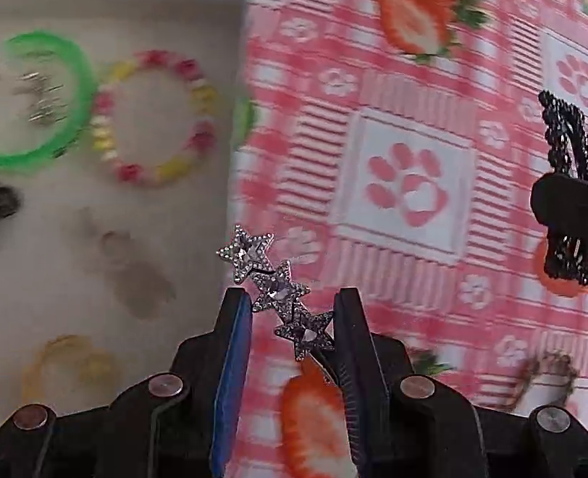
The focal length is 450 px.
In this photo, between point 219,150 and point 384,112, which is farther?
point 384,112

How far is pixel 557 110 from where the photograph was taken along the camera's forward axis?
6.36 inches

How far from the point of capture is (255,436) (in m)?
0.196

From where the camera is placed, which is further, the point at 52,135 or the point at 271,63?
the point at 271,63

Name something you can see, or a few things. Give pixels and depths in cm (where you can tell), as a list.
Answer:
- beaded bracelet (155, 119)
- green bangle (28, 105)
- silver star hair clip (271, 286): 13.1 cm

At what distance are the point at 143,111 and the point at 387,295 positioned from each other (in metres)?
0.151

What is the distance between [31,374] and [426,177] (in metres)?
0.222

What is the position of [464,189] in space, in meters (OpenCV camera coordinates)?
(0.094, -0.026, 0.233)

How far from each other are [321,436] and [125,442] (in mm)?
151

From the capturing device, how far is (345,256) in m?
0.217

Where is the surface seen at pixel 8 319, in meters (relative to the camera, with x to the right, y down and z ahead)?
(-0.134, 0.042, 0.178)

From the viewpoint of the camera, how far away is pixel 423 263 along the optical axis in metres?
0.221

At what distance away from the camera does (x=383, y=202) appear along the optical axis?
0.224 meters

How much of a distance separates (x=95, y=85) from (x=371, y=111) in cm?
14.7

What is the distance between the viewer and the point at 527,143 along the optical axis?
0.807ft

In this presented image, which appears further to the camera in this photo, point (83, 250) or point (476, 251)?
point (476, 251)

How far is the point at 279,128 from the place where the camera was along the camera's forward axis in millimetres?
224

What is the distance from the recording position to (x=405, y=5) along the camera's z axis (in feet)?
0.826
